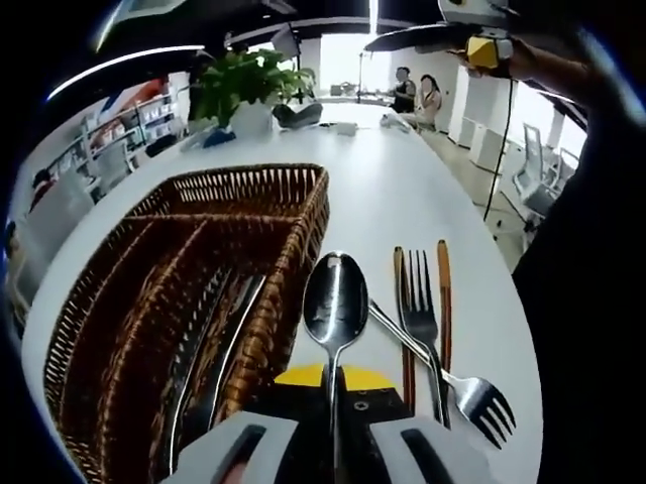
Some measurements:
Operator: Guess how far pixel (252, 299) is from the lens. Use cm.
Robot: Its depth is about 14.7cm.
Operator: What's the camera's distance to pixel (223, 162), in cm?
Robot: The camera is 38.0cm from pixel (223, 162).
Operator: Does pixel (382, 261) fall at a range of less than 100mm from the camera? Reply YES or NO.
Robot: NO.
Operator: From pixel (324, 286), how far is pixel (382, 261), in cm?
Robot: ~6.9cm
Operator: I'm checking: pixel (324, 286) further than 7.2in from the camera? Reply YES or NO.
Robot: NO.
